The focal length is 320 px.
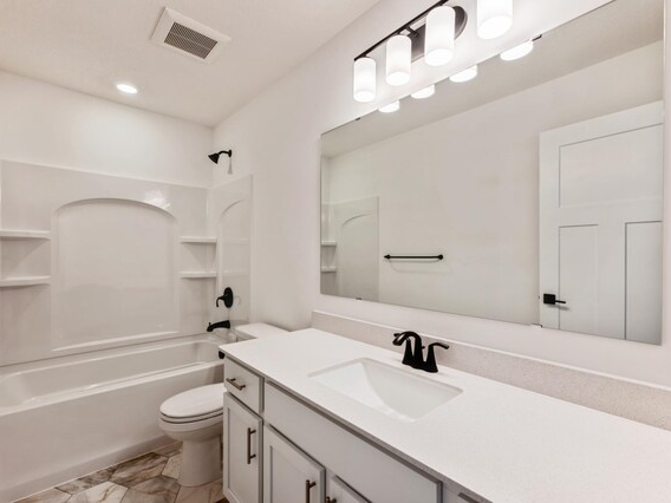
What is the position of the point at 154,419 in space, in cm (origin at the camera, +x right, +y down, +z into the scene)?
(-128, 119, 225)

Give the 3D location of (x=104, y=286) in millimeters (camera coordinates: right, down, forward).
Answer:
(-1955, 294, 2697)

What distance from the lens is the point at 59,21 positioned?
1.76 meters

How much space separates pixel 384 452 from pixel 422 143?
1.19 meters

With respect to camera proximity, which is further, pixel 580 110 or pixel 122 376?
pixel 122 376

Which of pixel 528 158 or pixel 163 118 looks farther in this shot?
pixel 163 118

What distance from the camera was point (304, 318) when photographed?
2.07 m

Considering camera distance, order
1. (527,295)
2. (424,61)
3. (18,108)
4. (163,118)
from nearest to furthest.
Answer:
(527,295) → (424,61) → (18,108) → (163,118)

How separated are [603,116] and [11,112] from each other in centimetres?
346

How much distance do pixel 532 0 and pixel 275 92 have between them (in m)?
1.73

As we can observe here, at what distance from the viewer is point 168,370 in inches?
112

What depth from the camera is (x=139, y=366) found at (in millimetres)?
2756

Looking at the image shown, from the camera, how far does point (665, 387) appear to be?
0.83 metres

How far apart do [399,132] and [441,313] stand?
33.3 inches

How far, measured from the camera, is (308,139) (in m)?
2.04

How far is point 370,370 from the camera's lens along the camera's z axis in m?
1.35

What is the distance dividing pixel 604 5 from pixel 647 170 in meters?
0.52

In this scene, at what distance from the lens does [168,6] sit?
64.5 inches

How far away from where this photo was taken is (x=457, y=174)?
129 centimetres

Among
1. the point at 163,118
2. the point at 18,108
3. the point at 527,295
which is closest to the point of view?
the point at 527,295

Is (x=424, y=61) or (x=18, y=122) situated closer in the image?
(x=424, y=61)

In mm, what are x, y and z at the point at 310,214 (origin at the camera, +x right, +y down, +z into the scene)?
(-161, -238, 2031)

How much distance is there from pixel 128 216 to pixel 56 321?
983 millimetres
